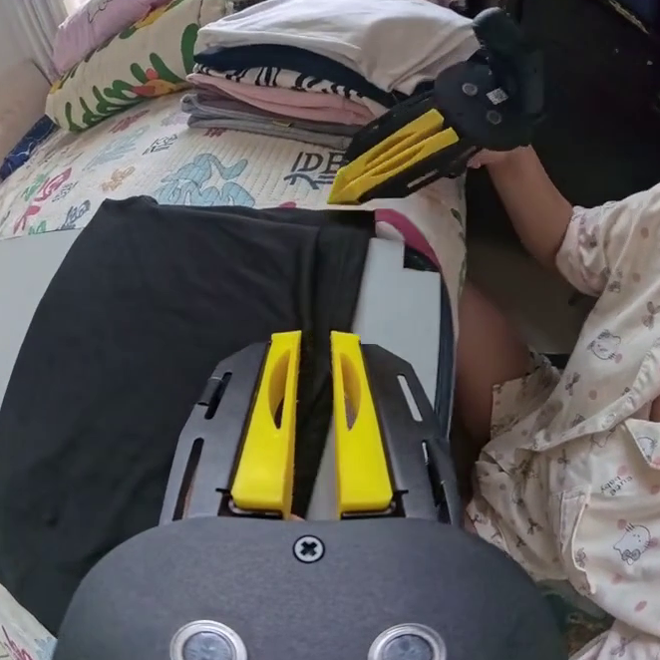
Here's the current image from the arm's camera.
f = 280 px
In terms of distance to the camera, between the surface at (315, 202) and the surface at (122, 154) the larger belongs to the surface at (122, 154).
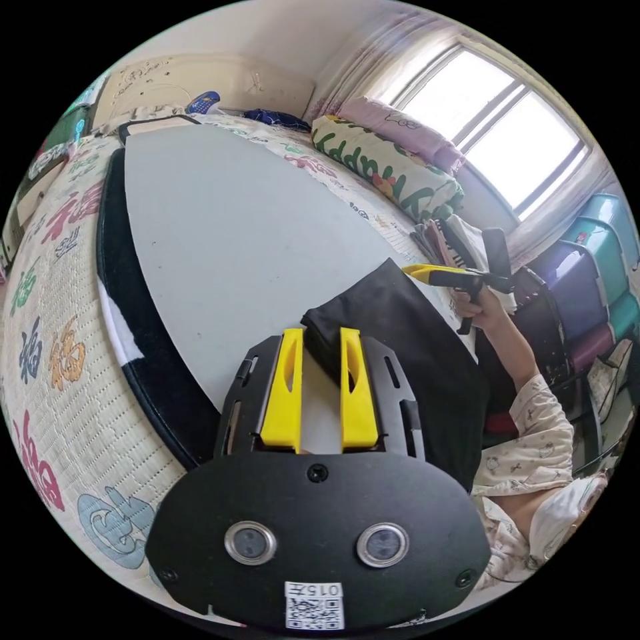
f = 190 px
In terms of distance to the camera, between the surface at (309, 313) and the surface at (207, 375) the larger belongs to the surface at (309, 313).
